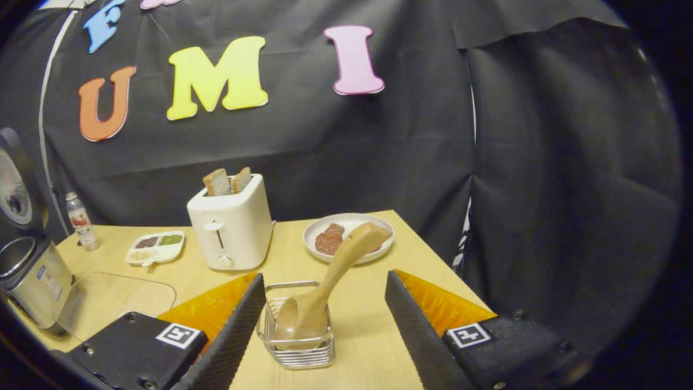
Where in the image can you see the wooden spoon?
[326,284]

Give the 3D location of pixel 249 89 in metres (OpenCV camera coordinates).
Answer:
(-0.302, -0.383, 0.651)

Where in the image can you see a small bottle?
(79, 218)

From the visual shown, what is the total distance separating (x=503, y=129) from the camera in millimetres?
682

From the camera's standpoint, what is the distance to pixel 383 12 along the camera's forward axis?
24.28 inches

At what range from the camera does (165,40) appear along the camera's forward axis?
494 millimetres

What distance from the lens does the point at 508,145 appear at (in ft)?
2.23

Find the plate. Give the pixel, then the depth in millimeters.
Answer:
(348, 223), 623 millimeters

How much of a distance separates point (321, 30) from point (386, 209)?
0.76 metres

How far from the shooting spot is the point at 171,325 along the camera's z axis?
0.06m

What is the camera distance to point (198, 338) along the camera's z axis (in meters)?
0.06

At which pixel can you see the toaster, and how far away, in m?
[228, 227], 0.393 m

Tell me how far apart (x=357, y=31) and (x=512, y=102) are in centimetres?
59.1

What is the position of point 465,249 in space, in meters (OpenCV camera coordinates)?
(0.570, 0.297, 1.015)

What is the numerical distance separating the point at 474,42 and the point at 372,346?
1.05m

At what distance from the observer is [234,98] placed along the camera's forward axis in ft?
2.12

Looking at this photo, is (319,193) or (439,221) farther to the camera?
(439,221)

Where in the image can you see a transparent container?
(117, 295)

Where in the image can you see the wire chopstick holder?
(296, 346)

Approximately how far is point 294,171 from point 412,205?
17.83 inches

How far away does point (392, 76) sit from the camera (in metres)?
0.72

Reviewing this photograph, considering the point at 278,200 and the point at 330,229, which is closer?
the point at 330,229
